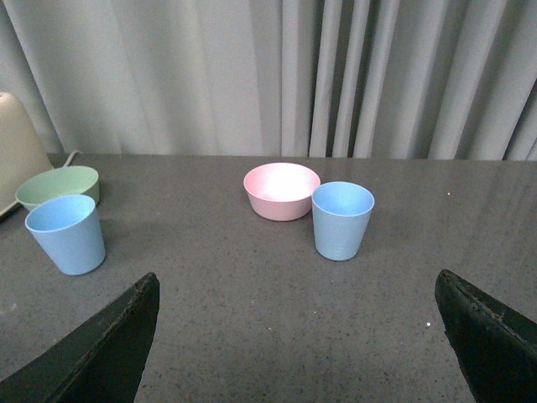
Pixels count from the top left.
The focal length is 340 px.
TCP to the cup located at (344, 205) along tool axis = 316 mm
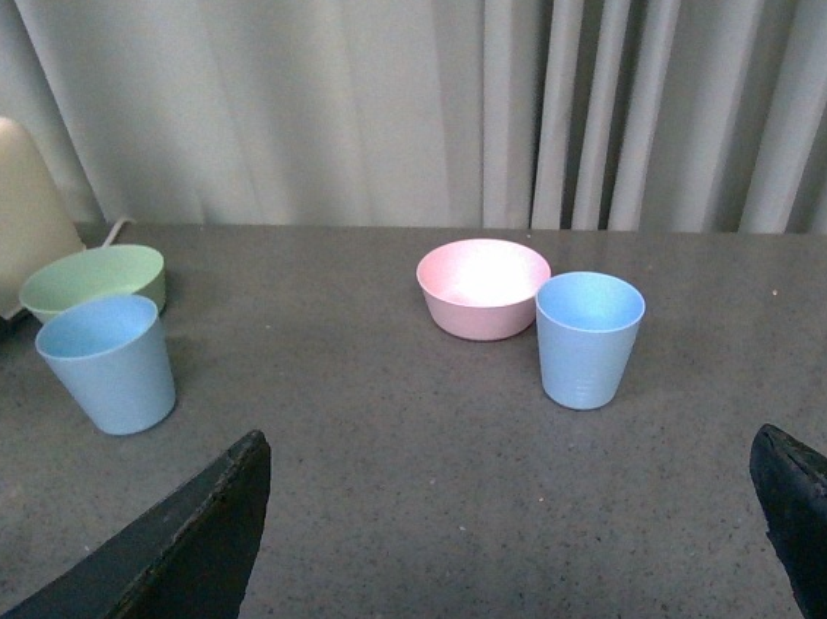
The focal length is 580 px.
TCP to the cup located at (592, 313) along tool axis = 316 mm
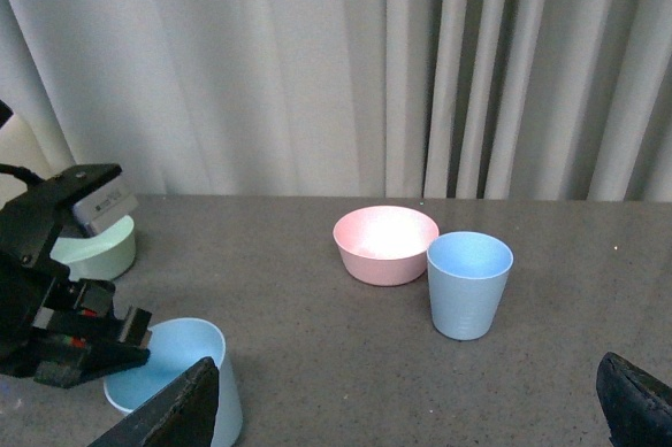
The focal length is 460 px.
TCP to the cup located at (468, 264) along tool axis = 318 mm
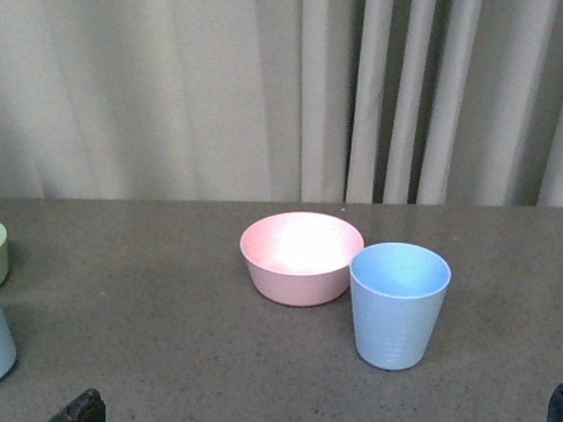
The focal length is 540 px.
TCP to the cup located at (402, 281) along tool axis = 315 mm
